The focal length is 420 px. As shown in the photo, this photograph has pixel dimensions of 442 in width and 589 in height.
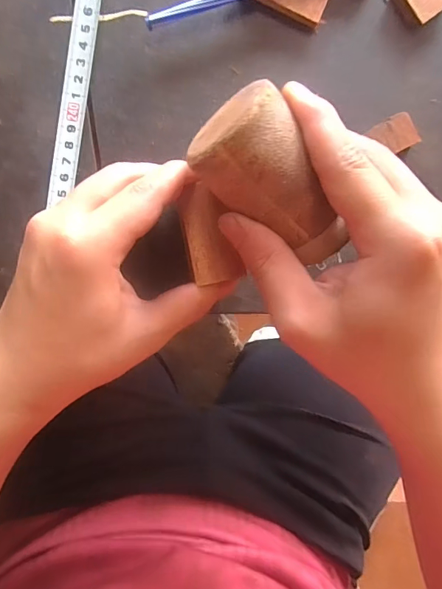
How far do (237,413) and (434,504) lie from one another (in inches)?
9.61

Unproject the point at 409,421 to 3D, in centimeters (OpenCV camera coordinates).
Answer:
(8.6, 5.8, 20.0)

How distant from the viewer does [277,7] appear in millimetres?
258

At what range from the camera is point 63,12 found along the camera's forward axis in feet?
0.811

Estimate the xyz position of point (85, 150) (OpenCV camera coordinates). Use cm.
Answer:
(-8.4, -8.9, 25.6)

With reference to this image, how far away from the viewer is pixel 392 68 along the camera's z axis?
27.6 centimetres

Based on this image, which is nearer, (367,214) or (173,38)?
(367,214)

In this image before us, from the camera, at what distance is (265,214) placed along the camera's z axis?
0.614 ft

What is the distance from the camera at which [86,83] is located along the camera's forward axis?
25.3 centimetres

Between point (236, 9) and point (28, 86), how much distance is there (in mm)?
137

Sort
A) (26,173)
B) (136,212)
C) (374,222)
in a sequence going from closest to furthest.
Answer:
(374,222) < (136,212) < (26,173)

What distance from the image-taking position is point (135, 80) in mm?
257

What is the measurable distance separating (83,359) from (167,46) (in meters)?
0.196

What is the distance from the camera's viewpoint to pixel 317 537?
0.420 metres

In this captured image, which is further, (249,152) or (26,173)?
(26,173)

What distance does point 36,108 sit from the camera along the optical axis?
0.251 meters

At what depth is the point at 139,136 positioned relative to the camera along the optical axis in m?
0.259

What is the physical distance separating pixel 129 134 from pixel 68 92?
0.044 metres

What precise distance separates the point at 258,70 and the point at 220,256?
0.131m

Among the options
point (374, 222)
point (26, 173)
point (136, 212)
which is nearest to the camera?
point (374, 222)

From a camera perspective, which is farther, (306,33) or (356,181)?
(306,33)

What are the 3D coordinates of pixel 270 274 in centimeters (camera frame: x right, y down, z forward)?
(2.2, -0.9, 18.9)

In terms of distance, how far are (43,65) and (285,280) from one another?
0.650 feet
